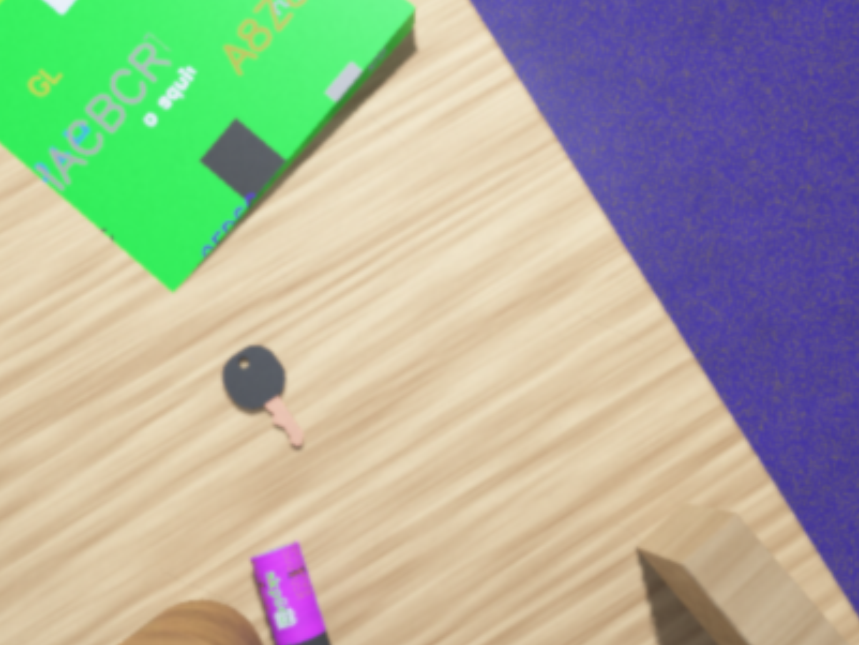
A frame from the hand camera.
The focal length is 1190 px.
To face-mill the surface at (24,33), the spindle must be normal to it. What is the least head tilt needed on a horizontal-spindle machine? 82°.
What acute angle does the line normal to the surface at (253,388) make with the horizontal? 90°.
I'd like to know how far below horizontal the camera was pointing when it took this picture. 84°.
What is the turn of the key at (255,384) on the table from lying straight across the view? 55°.
